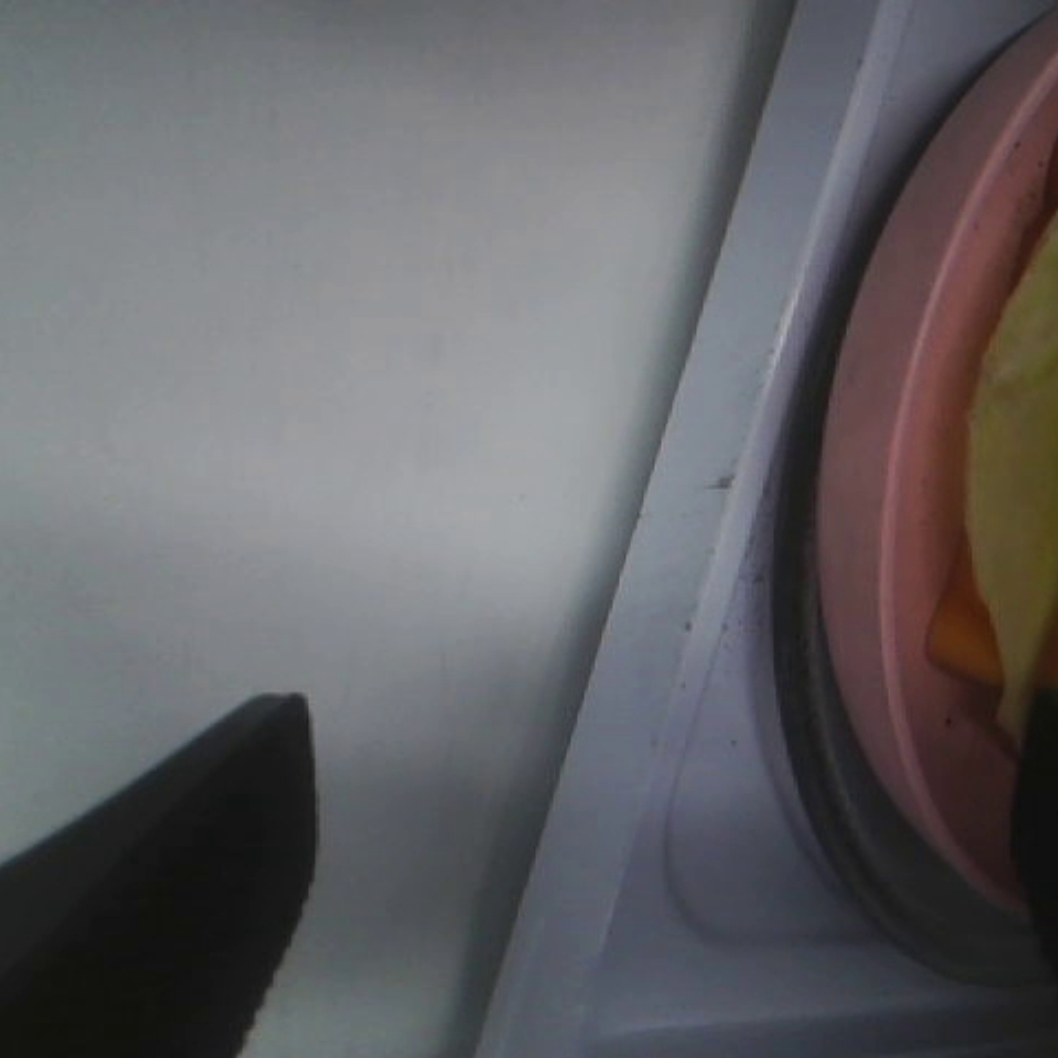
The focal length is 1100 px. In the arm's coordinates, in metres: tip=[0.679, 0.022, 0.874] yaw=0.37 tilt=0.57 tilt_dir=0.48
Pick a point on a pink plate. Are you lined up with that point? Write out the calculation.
Pink plate: at (935, 287)
Going straight down, the gripper lands at: (327, 491)
Error right in the image ~ 0.078 m
Error up in the image ~ 0.044 m
Image right, in the arm's axes = (cos(yaw), sin(yaw)) = (cos(0.37), sin(0.37)) = (0.932, 0.362)
Image up, in the arm's axes = (-sin(yaw), cos(yaw)) = (-0.362, 0.932)
Move = error right * image right + error up * image up = 0.078 * (0.932, 0.362) + 0.044 * (-0.362, 0.932) = (0.057, 0.069) m
New position = tip + move = (0.679, 0.022) + (0.057, 0.069) = (0.736, 0.091) m
Distance to move = sqrt(0.057**2 + 0.069**2) = 0.089 m
Lined up (within 0.02 m)? 0.089 >= 0.02, so no
